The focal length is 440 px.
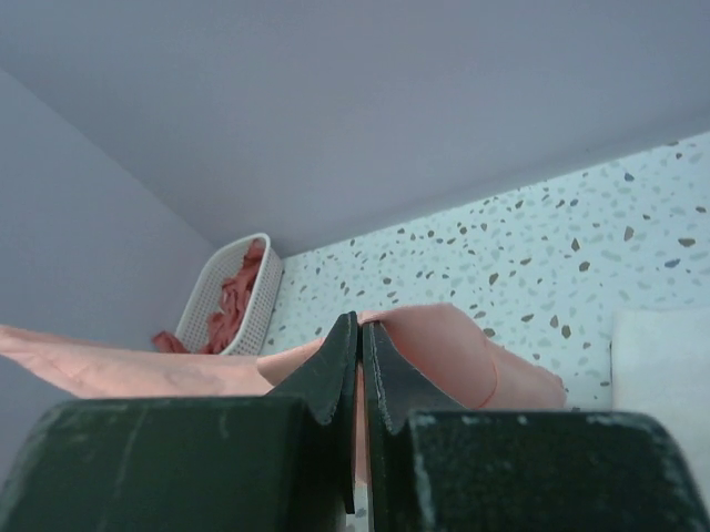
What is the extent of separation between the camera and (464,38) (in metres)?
0.64

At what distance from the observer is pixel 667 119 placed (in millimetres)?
698

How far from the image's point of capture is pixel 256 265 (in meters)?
1.07

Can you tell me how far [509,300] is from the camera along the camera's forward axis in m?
0.69

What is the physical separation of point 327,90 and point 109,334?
66.6cm

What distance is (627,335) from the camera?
509 millimetres

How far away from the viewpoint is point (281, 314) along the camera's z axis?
0.99m

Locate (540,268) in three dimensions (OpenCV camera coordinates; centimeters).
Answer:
(28.3, -0.7, 69.7)

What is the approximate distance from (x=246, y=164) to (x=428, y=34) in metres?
0.45

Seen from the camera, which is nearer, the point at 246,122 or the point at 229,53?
the point at 229,53

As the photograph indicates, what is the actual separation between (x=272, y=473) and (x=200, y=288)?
1.14 meters

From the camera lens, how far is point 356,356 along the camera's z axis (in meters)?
0.11

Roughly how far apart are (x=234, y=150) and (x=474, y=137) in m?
0.47

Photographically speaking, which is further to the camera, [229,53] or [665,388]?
[229,53]

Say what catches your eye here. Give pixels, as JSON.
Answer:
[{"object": "pink cloth", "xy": [466, 355]}]

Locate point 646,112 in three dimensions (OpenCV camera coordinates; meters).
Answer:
(0.455, -0.259, 0.695)

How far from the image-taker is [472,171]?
842mm

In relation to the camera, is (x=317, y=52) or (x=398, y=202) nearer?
(x=317, y=52)
